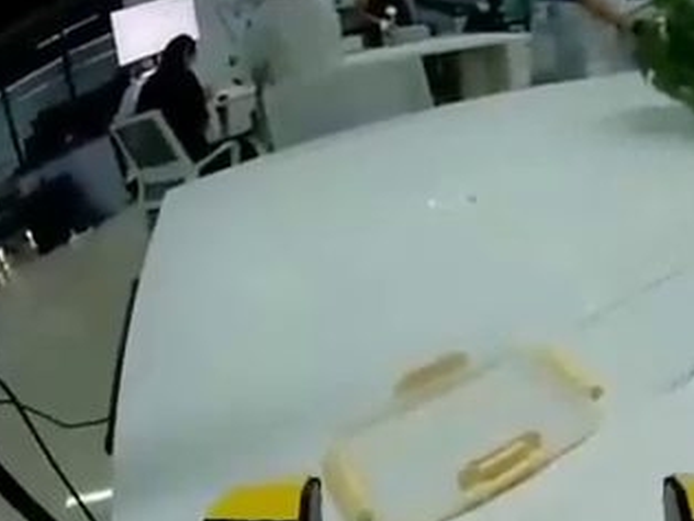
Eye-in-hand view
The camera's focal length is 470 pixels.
The estimated depth of pixel (165, 168) from the camera is 2114 mm.
The range from the camera to pixel (543, 132) is 835 mm.
Pixel (556, 311) lies at roughly 390 mm from the camera.
The scene depth at pixel (165, 209) is 972 mm.
Judging by eye, pixel (532, 377) is 334 mm from the camera.
